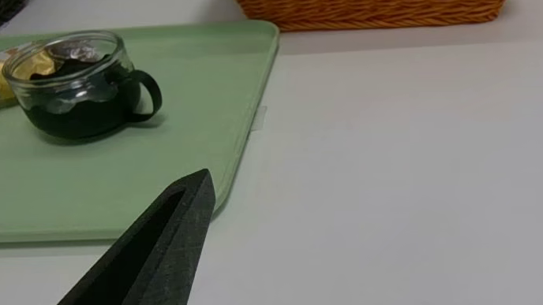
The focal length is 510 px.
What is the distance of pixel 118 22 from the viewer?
56.0cm

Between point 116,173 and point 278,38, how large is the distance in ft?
0.621

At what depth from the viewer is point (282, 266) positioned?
0.801ft

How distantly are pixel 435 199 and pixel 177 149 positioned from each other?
168 millimetres

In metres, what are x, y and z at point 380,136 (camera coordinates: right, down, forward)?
(0.068, -0.010, 0.318)

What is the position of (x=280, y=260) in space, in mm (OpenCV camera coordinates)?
(5, 53, 248)

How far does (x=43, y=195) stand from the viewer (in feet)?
1.070

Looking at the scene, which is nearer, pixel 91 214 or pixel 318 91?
pixel 91 214

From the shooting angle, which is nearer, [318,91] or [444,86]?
[444,86]

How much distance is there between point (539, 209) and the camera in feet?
0.787

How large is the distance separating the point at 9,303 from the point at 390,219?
0.187 meters

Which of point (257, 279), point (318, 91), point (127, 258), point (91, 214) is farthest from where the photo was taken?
point (318, 91)

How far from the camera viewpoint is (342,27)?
46.7 cm

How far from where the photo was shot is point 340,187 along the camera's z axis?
0.284 m

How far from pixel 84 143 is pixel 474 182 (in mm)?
253

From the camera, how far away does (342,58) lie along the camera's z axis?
1.369 feet

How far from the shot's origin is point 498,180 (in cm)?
26.4

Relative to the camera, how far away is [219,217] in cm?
28.3

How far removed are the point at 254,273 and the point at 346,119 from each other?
13.7 centimetres

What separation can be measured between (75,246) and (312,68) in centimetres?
21.8

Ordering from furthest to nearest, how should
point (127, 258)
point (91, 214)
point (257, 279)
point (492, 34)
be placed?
point (492, 34) > point (91, 214) > point (257, 279) > point (127, 258)

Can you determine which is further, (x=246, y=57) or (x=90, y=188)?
(x=246, y=57)

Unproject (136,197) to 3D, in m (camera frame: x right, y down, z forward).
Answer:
(-0.075, 0.026, 0.309)
